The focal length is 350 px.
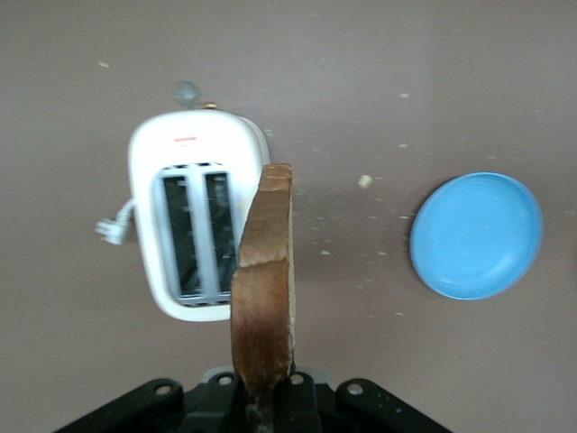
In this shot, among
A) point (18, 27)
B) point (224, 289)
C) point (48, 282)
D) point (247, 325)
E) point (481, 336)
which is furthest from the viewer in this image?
point (481, 336)

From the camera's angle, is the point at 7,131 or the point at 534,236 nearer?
the point at 7,131

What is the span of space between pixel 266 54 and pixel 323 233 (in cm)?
26.3

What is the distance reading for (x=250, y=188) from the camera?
0.347 metres

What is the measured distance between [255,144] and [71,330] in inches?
17.24

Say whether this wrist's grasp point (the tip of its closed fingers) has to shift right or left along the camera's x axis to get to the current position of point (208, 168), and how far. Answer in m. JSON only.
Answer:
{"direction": "left", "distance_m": 0.071}

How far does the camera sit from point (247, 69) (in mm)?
472

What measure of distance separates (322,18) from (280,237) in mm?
429

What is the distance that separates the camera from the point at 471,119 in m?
0.503

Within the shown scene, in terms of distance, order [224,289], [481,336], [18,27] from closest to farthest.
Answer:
1. [224,289]
2. [18,27]
3. [481,336]

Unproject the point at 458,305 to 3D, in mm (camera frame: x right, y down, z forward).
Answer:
(274, 139, 570)

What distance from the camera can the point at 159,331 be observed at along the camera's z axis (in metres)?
0.550

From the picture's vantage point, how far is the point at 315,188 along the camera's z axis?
514mm

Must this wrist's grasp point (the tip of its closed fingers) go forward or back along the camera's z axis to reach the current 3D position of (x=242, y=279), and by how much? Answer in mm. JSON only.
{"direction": "back", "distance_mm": 48}

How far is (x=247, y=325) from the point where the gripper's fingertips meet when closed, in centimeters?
6.1

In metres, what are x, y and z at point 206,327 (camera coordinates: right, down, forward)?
(-0.136, 0.169, 0.553)

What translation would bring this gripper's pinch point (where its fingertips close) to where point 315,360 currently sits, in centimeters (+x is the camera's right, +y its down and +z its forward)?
(5.0, 17.0, 41.4)

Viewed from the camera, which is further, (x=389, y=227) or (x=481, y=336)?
(x=481, y=336)

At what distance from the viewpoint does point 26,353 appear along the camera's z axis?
545 mm

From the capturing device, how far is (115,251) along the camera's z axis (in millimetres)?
517

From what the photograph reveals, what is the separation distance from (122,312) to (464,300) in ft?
1.798

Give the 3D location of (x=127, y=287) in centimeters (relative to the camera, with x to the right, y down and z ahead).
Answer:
(-25.1, 10.2, 53.1)

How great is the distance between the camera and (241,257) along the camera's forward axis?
0.127m

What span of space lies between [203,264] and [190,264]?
1.6 cm

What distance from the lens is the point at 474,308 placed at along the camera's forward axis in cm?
57.3

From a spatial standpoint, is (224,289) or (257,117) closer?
(224,289)

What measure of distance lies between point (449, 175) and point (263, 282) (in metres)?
0.481
